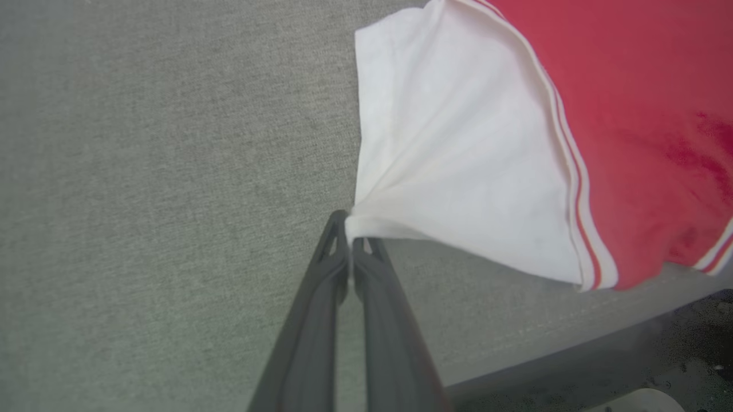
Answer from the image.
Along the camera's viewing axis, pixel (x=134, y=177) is 13 cm out.
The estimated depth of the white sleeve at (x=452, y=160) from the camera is 13 cm.
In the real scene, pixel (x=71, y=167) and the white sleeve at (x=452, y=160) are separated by 19 cm, point to point.
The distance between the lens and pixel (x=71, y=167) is 14 cm.
